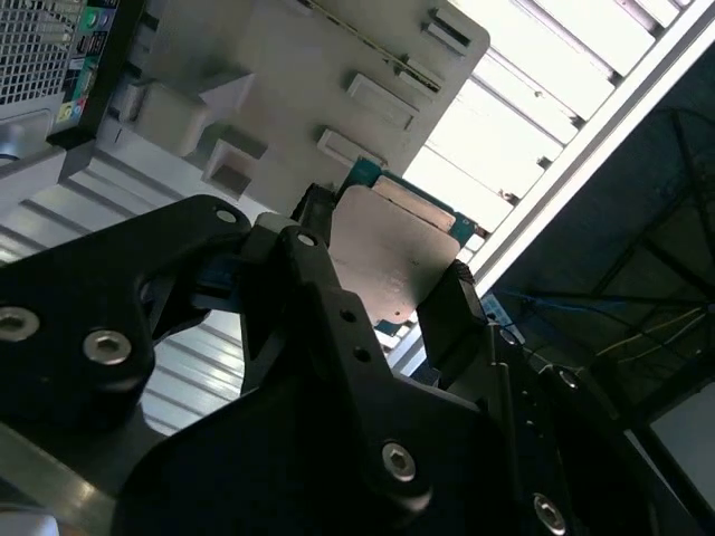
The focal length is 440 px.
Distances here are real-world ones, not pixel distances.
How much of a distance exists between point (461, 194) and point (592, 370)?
1.31 m

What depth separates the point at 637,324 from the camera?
139.3cm

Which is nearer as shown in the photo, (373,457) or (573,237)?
(373,457)

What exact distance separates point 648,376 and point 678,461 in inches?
16.83

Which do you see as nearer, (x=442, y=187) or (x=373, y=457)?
(x=373, y=457)

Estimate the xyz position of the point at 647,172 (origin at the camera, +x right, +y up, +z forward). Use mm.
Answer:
(791, 250, 1188)

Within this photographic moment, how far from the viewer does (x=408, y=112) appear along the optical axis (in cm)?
33.8

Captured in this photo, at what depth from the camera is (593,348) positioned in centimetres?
143.6

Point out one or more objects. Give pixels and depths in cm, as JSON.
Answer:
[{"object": "grey plastic block", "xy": [279, 78], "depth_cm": 33.8}, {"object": "cpu", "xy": [385, 251], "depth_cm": 14.5}]

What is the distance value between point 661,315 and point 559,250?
1.397 feet

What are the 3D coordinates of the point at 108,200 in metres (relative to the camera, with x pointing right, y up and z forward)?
(-0.221, 0.058, 0.393)

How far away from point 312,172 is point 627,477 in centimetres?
32.0

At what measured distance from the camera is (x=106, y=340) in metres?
0.06

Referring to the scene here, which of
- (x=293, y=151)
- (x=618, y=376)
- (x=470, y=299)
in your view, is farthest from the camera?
(x=618, y=376)

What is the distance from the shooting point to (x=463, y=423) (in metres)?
0.09

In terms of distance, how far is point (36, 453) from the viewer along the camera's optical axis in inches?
2.09

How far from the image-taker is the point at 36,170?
0.29m

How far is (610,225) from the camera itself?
4.127 feet
